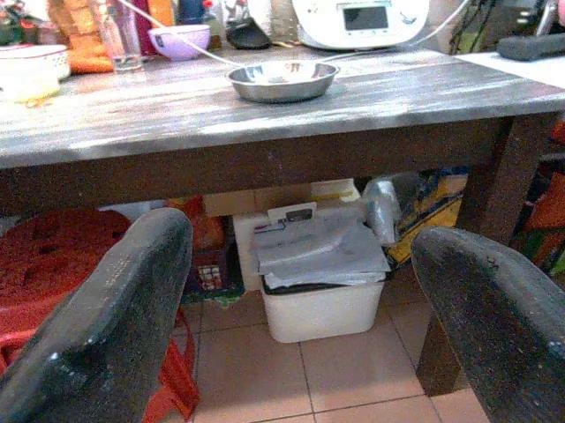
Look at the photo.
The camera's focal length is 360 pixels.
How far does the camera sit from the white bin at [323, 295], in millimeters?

916 millimeters

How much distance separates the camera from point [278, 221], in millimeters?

1012 millimeters

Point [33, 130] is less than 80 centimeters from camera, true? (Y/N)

Y

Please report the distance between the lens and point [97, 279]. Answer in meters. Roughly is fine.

0.07 meters

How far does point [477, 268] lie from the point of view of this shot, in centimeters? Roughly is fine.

8 centimeters

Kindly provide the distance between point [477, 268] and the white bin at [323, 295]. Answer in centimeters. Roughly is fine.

87 centimeters

